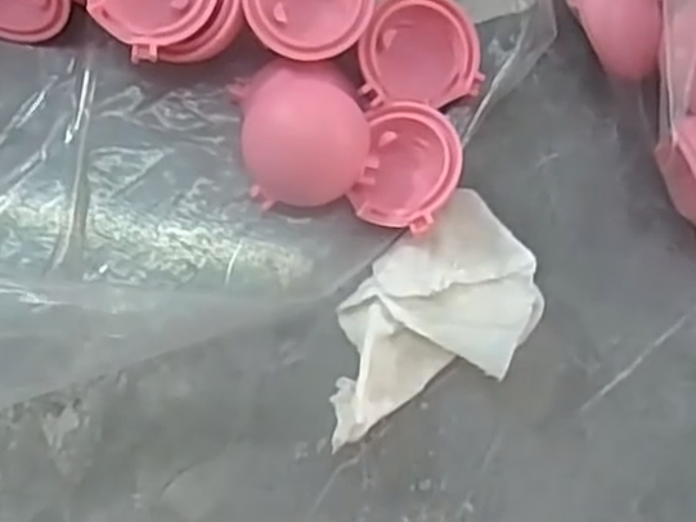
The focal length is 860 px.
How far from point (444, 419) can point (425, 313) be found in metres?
0.027

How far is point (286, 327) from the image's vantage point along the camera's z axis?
20.3cm

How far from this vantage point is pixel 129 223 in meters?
0.202

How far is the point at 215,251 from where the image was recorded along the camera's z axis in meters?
0.204

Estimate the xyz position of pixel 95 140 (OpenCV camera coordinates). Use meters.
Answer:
(-0.060, -0.029, 0.203)

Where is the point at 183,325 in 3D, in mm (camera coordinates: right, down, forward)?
(-38, 15, 199)

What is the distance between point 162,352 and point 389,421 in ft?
0.179

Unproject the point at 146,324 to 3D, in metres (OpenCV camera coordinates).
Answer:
(-0.046, 0.014, 0.198)

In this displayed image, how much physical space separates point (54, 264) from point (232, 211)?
0.042 meters

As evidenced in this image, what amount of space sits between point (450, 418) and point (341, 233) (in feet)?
0.167

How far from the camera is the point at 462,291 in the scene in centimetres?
19.8

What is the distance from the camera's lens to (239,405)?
199 mm

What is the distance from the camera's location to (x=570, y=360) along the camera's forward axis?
20.9cm

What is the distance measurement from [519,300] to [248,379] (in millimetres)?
65

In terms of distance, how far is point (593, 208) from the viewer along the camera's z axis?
21.6 centimetres

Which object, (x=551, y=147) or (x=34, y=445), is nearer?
(x=34, y=445)

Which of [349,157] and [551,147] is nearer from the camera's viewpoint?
[349,157]

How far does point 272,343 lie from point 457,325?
4.3cm

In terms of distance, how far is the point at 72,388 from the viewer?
196 mm

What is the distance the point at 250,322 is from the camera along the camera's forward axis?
0.663 feet
